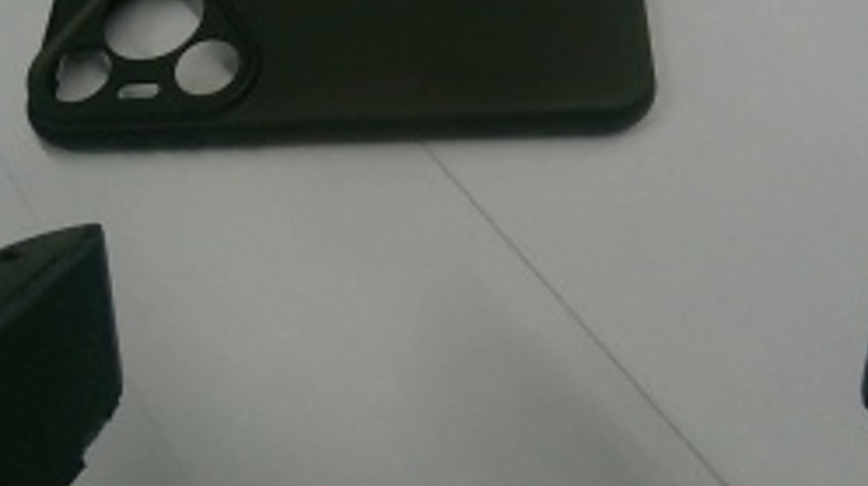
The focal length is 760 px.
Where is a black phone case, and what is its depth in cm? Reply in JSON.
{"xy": [355, 12], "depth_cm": 20.4}
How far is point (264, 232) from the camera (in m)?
0.192
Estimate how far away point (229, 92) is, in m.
0.193
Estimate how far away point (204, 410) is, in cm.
17.6
